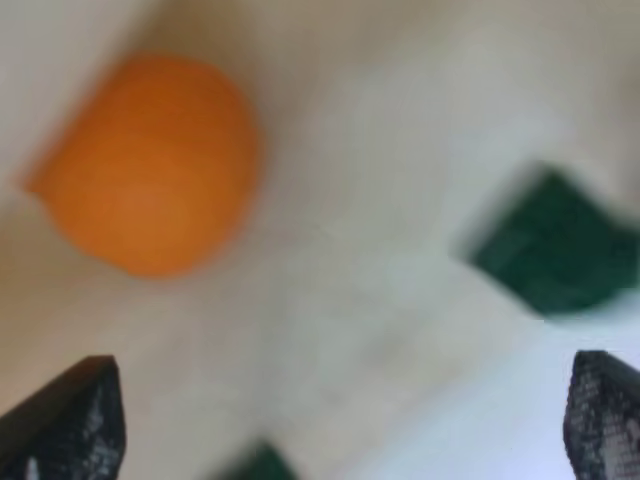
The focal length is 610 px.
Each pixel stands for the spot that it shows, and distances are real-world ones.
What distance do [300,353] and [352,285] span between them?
38mm

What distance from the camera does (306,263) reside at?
26.0 centimetres

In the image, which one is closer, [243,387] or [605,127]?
[605,127]

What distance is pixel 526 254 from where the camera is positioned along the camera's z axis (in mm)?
242

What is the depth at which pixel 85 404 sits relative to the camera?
0.10m

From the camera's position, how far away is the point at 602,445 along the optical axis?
0.357 ft

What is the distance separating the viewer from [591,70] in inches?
9.07

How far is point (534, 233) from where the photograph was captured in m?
0.24

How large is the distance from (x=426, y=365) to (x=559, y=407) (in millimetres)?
54

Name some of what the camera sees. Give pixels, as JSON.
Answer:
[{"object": "orange", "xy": [151, 165]}]

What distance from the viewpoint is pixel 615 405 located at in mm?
105

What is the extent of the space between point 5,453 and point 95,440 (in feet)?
0.08

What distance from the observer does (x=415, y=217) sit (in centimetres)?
24.9

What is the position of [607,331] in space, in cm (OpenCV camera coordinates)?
(11.1, 3.5, 24.0)

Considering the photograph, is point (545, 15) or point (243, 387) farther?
point (243, 387)

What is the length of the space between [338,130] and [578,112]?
0.302ft

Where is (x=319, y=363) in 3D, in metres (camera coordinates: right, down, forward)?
(-0.001, 0.053, 0.264)
